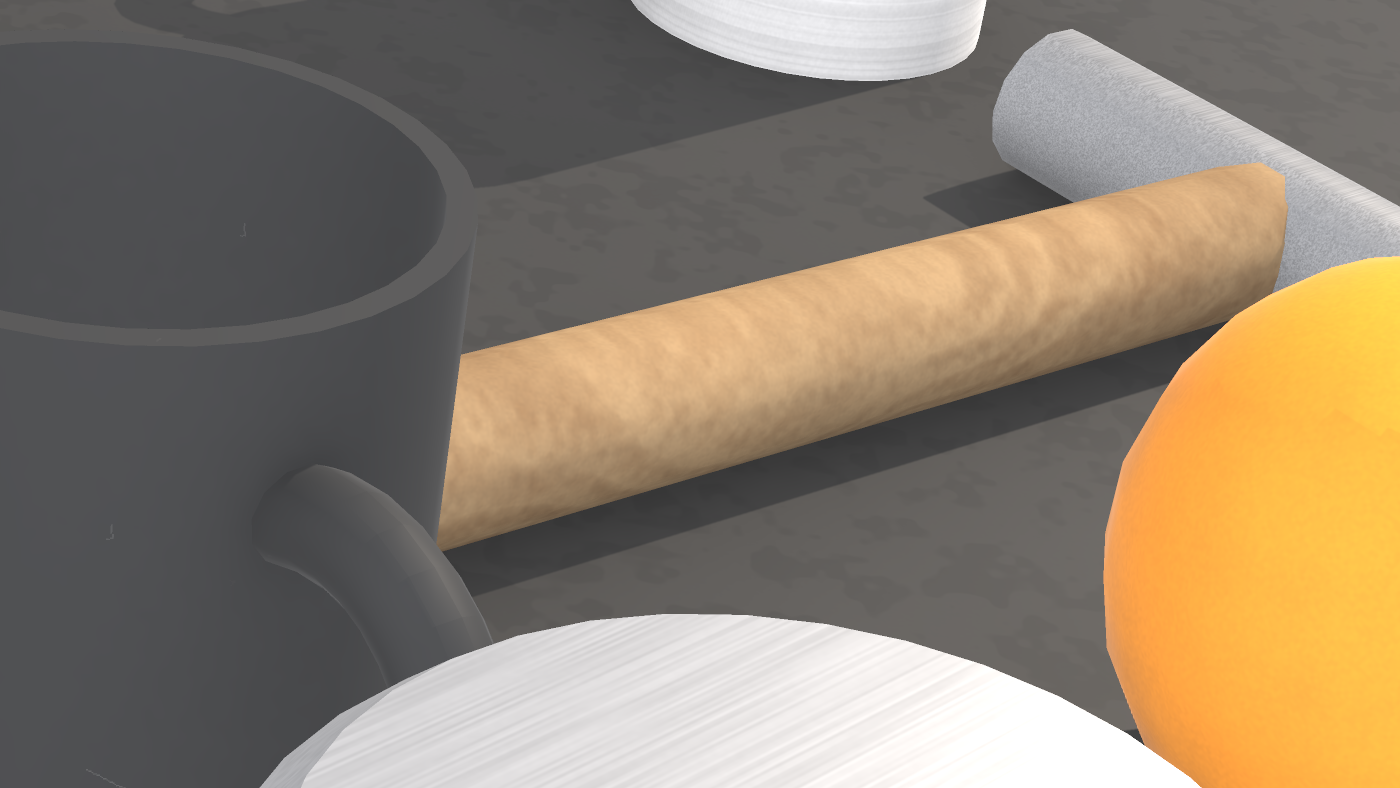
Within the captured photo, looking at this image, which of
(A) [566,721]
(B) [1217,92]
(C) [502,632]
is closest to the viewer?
(A) [566,721]

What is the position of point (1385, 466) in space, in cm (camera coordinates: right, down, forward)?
(7.6, 0.8, 35.1)

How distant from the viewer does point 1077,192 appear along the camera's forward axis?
0.549m

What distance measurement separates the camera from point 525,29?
0.593 meters

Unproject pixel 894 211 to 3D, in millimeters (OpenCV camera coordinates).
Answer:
(34, -32, 547)

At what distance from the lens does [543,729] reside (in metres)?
0.208

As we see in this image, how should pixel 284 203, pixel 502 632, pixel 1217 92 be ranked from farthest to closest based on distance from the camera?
pixel 1217 92 → pixel 502 632 → pixel 284 203

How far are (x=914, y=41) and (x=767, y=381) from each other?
166mm

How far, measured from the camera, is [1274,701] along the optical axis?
1.167ft

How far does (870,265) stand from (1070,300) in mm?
35

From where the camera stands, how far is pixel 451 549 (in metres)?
0.431

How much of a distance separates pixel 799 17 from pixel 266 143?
273 mm

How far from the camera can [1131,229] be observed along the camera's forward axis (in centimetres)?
49.7

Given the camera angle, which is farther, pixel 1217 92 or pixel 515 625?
pixel 1217 92

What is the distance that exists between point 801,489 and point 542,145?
0.374 feet

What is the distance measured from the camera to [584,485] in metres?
0.430

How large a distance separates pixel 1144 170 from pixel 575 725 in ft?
1.122

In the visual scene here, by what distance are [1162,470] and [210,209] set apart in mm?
117

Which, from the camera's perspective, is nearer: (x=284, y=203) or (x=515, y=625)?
(x=284, y=203)

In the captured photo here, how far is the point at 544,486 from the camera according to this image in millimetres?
424

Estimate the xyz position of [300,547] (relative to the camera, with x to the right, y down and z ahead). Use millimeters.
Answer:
(-35, 13, 276)

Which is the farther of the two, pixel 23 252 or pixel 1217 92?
pixel 1217 92

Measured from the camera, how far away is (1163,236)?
0.499 metres
